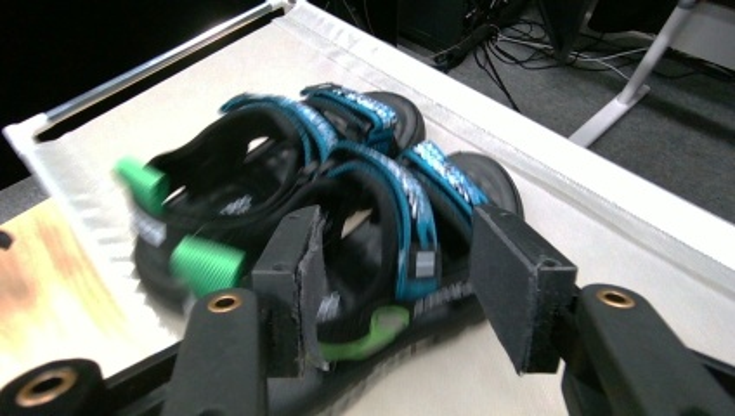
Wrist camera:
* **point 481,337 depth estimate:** 18.8 cm
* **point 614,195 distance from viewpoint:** 22.9 cm
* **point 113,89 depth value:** 31.3 cm
